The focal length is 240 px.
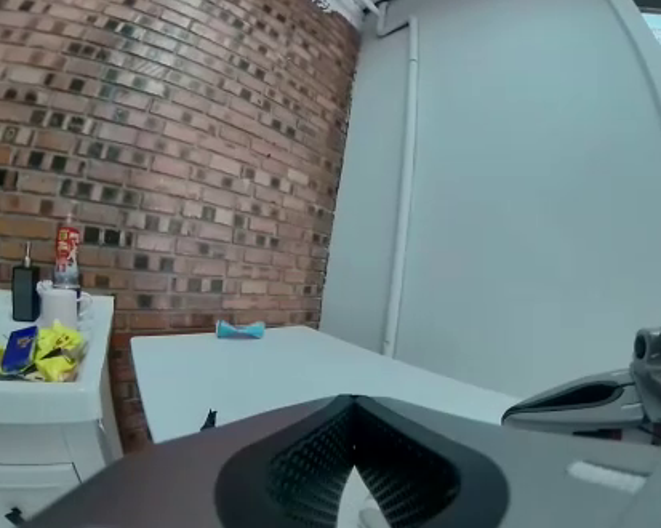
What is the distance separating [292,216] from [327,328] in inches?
21.08

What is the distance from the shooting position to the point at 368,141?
3.458 feet

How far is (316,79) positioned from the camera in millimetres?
1004

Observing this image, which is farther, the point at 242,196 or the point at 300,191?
the point at 300,191

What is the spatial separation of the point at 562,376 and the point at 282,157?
3.983ft

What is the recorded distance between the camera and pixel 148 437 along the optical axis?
0.599m

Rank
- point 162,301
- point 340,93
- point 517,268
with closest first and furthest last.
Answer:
point 517,268 < point 162,301 < point 340,93

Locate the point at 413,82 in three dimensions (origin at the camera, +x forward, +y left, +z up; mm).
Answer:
(882, -348, 802)

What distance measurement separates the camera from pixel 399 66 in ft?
3.187

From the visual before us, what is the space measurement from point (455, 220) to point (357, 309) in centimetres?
52.5

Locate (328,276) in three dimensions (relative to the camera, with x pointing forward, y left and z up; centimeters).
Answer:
(113.9, 0.8, -5.7)

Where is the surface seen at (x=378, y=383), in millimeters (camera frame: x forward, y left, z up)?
(493, -104, -266)

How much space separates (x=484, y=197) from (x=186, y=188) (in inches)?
37.59

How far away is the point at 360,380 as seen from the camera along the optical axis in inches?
19.66

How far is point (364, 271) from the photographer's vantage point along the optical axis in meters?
0.998

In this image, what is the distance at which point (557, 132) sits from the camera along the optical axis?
50.8 cm

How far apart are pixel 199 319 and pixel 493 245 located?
989 millimetres

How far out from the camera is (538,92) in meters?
0.541

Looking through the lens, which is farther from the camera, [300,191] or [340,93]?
[340,93]

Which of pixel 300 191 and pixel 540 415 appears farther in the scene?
pixel 300 191

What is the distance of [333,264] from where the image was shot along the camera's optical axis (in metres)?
1.124

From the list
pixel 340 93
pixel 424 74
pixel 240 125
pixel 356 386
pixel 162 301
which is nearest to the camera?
pixel 356 386

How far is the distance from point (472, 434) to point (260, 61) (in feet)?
3.941
